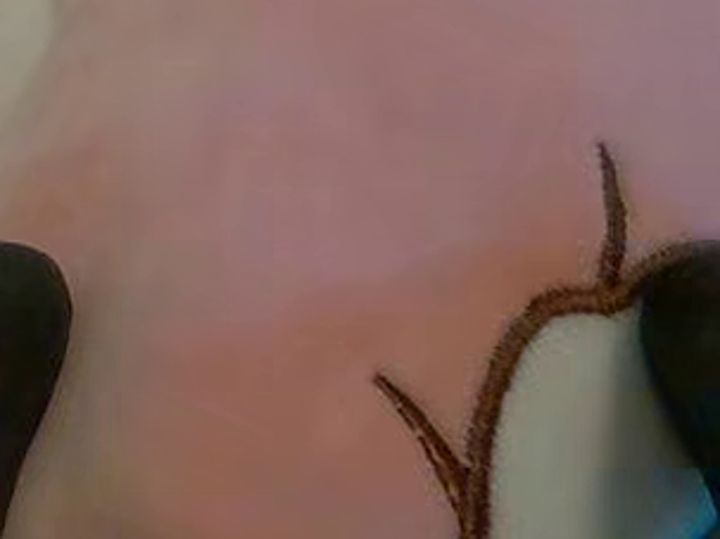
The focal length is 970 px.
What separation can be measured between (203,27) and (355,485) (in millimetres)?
61

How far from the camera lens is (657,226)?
109mm

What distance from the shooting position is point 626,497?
0.10 metres

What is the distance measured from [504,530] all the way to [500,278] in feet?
0.08

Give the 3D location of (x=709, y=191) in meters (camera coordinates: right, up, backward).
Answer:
(0.039, 0.009, -0.113)

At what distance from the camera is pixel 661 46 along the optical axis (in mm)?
118

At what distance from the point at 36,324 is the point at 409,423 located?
0.04 meters

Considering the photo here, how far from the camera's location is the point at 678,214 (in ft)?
0.36

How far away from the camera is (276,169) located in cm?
10.8

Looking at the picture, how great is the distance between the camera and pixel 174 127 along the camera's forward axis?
0.369ft

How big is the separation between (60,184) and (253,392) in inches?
1.48

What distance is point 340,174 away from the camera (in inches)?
4.23

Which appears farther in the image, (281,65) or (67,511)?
(281,65)

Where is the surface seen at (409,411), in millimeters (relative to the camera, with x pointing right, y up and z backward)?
(5, -14, -96)

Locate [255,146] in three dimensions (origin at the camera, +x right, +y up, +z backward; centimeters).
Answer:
(-1.2, 1.4, -10.9)

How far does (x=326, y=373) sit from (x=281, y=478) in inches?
0.44

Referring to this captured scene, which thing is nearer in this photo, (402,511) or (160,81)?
(402,511)

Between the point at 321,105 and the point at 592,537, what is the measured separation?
54 millimetres

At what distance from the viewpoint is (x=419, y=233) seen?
0.343 ft

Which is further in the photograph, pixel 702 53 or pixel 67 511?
pixel 702 53

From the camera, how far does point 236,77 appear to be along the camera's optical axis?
0.11 meters
